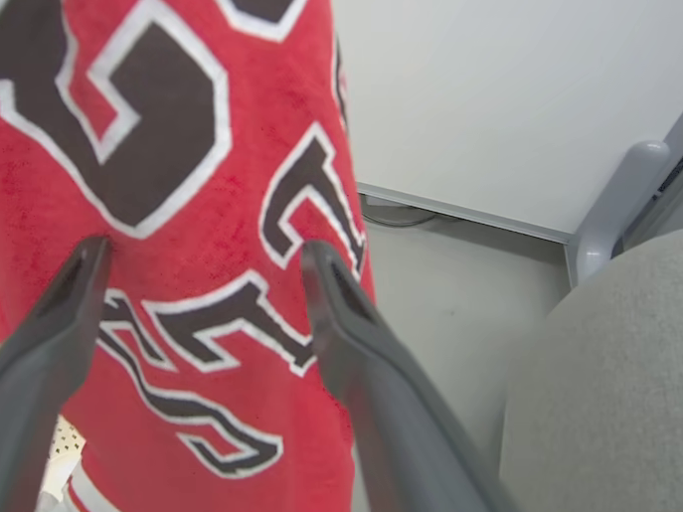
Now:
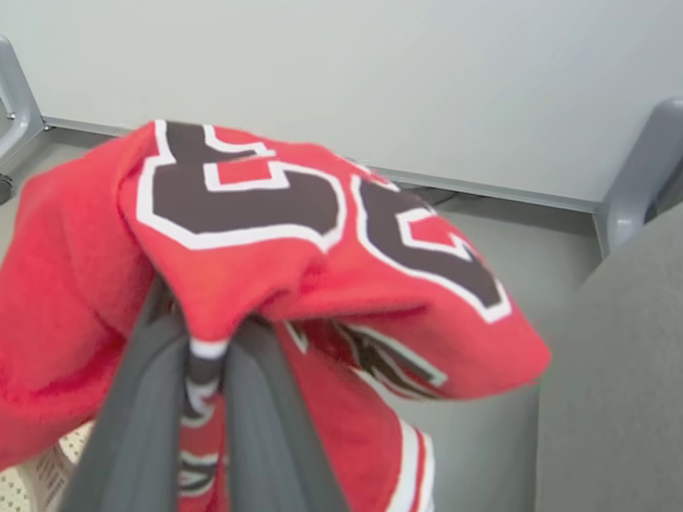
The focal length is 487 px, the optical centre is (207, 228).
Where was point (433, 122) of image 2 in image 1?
[422, 145]
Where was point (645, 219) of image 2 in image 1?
[612, 253]
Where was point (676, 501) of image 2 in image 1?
[630, 511]
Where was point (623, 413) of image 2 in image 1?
[585, 429]
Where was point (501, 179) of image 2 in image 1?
[481, 204]
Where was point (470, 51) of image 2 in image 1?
[463, 80]
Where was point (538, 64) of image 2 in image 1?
[525, 98]
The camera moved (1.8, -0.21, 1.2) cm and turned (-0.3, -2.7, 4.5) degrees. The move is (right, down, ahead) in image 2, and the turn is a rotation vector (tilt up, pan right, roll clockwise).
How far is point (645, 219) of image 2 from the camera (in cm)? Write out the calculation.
Match in image 1: (612, 253)
Lens distortion: too large to triangulate
Estimated depth ≈ 58.9 cm
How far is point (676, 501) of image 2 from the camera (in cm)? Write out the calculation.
Match in image 1: (630, 511)
Lens distortion: too large to triangulate
Estimated depth ≈ 21.4 cm
